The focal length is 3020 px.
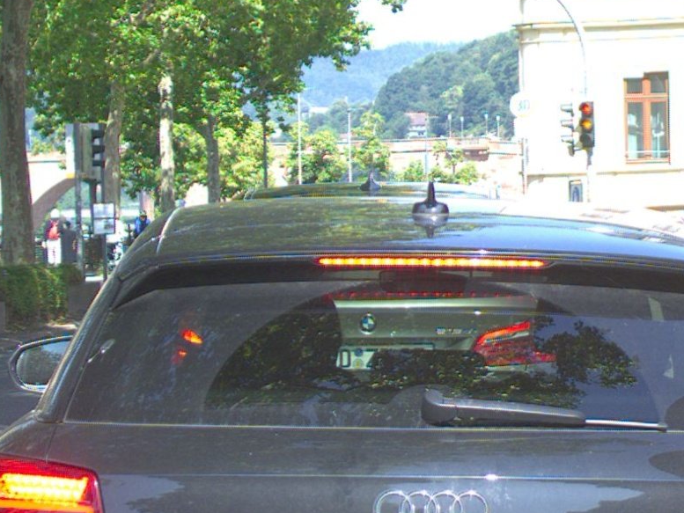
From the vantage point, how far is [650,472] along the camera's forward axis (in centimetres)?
492

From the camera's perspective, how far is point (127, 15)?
7132cm

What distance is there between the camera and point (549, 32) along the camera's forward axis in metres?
69.4

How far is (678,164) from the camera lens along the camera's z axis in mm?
68584

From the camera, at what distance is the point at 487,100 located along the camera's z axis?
6903 centimetres
